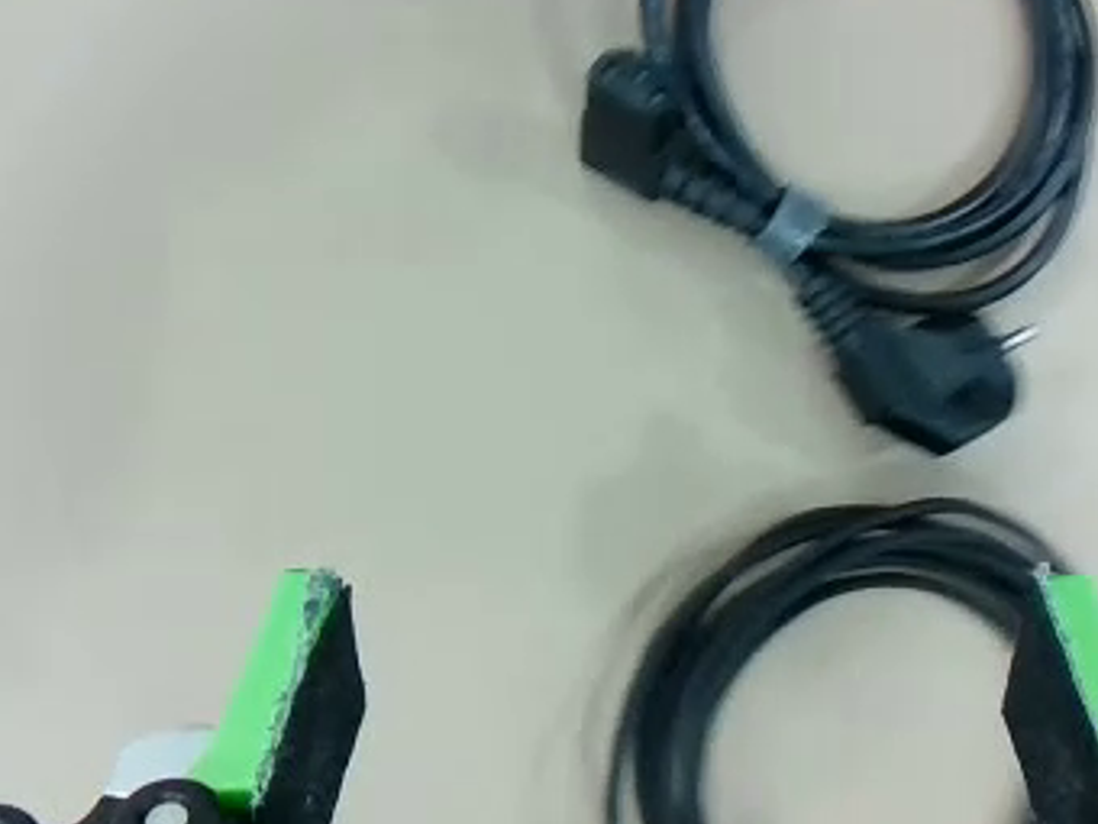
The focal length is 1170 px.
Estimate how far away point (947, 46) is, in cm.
34.2
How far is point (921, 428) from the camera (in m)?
0.30
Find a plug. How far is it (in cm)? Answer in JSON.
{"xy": [628, 101], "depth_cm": 28.0}
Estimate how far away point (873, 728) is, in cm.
32.7
